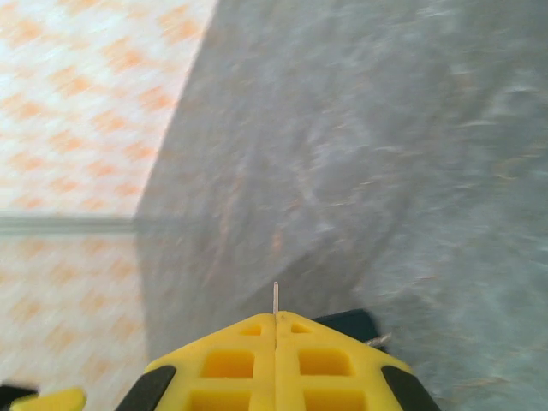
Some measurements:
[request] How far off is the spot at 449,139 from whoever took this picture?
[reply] 17.6 centimetres
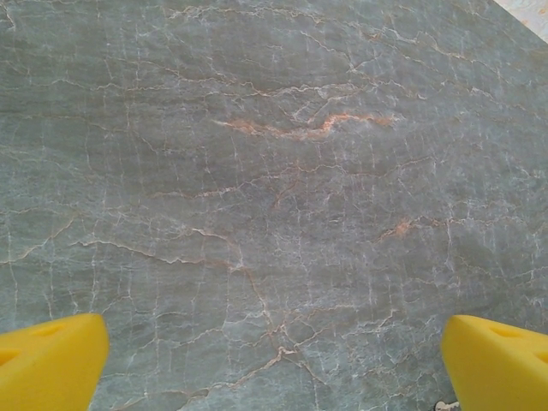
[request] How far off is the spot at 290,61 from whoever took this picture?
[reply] 27.8 centimetres
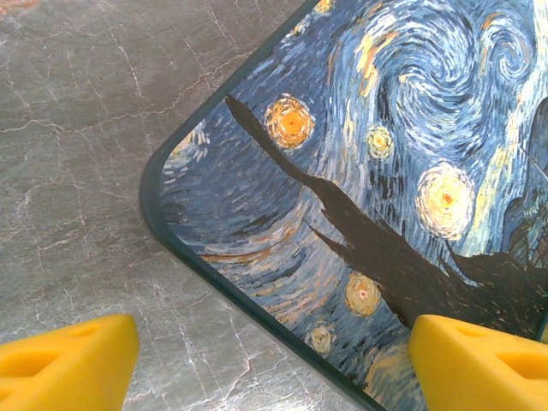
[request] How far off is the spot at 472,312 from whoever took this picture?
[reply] 10.2 centimetres
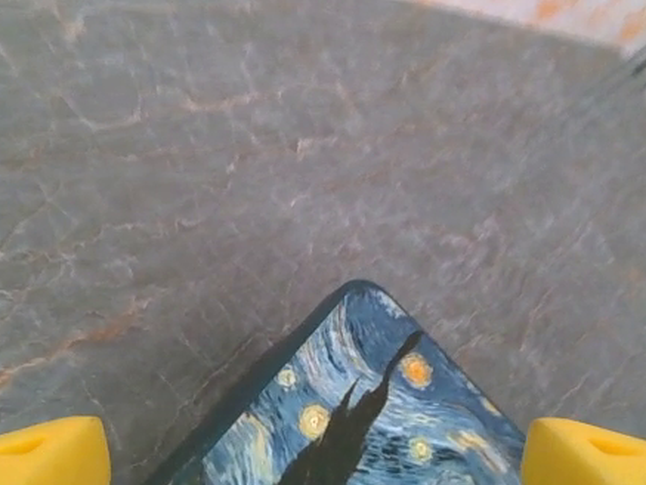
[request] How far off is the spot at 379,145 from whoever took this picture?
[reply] 37.7 centimetres
